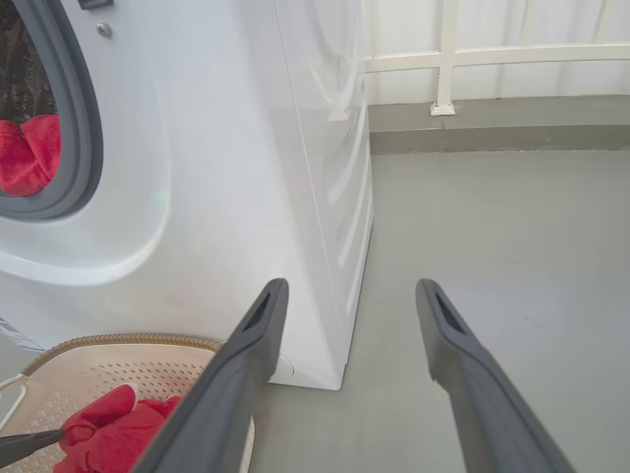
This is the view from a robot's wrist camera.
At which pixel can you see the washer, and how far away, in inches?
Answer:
237,165, 9 inches
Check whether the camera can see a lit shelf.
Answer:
No.
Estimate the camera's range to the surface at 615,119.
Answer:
33 inches.
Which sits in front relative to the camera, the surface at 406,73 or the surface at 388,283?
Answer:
The surface at 388,283.
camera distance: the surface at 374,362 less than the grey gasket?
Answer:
No.
